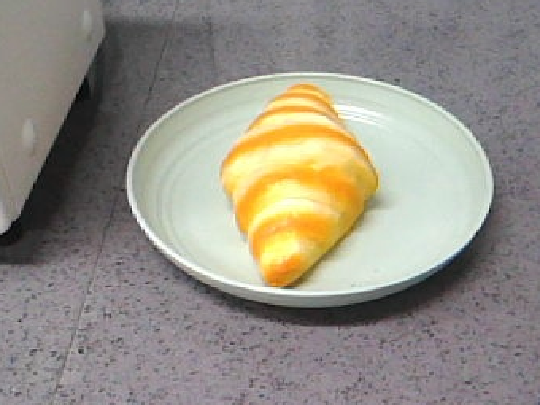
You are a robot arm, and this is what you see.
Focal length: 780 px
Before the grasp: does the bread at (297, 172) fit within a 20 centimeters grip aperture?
Yep
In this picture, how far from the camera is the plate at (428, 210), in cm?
Approximately 43 centimeters
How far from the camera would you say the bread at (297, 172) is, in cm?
Approximately 40 centimeters
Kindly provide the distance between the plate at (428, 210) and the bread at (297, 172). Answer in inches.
Approximately 3 inches
